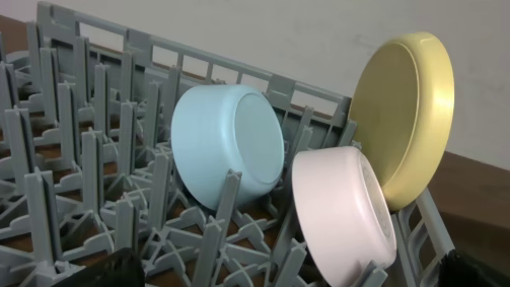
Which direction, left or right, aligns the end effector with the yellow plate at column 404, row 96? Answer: Right!
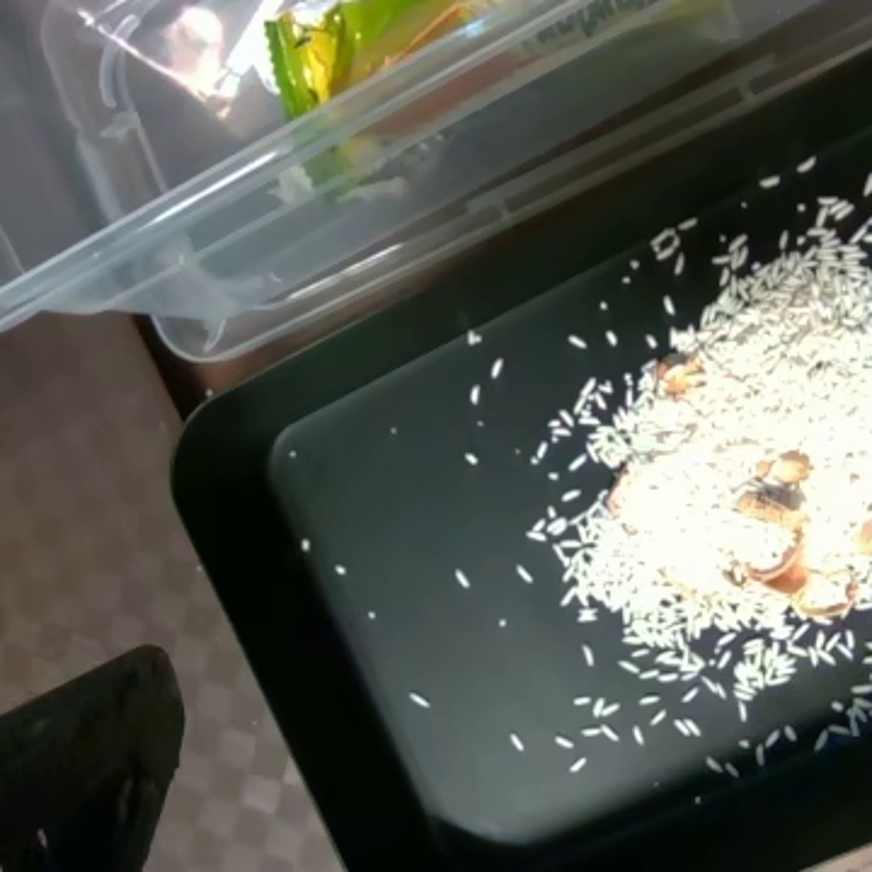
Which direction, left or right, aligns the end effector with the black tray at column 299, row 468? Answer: Left!
